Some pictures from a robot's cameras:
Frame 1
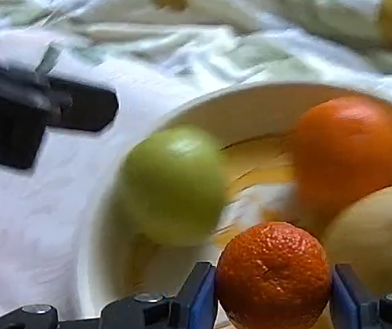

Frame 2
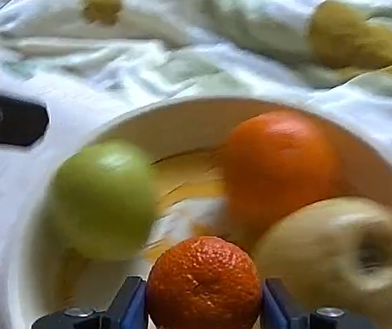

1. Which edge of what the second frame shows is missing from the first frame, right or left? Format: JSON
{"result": "right"}
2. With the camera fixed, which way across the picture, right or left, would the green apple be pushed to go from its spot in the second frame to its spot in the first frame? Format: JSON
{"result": "right"}
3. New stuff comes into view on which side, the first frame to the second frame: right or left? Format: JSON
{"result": "right"}
